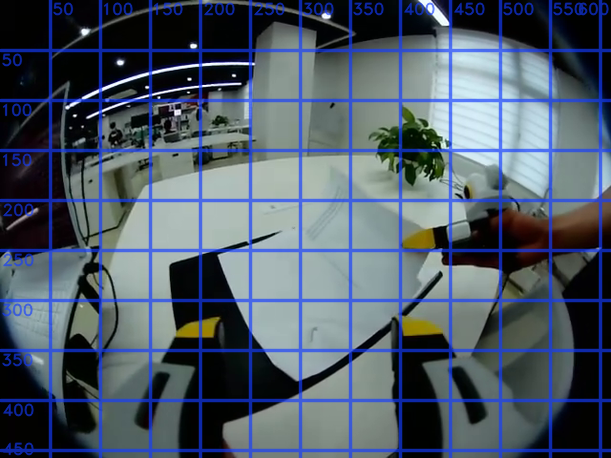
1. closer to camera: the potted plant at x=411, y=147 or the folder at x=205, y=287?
Of the folder at x=205, y=287 and the potted plant at x=411, y=147, the one nearer the lens is the folder.
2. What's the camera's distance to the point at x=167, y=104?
The point at x=167, y=104 appears at a camera distance of 124.2 inches.
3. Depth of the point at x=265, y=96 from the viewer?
The distance between the camera and the point at x=265, y=96 comes out to 92.8 inches.
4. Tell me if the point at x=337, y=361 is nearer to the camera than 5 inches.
No.
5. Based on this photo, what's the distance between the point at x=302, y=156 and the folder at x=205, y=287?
The distance separating the point at x=302, y=156 and the folder at x=205, y=287 is roughly 123.6 inches.
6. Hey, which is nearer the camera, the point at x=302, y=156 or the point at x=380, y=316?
Looking at the point at x=302, y=156 and the point at x=380, y=316, what sits nearer the lens is the point at x=380, y=316.
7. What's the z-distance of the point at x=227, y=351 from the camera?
The point at x=227, y=351 sits 8.6 inches from the camera.
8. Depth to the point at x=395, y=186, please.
Seen from the camera, the point at x=395, y=186 lies at a depth of 34.1 inches.
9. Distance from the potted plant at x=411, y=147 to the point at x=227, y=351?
The distance from the point at x=227, y=351 to the potted plant at x=411, y=147 is 38.2 inches.
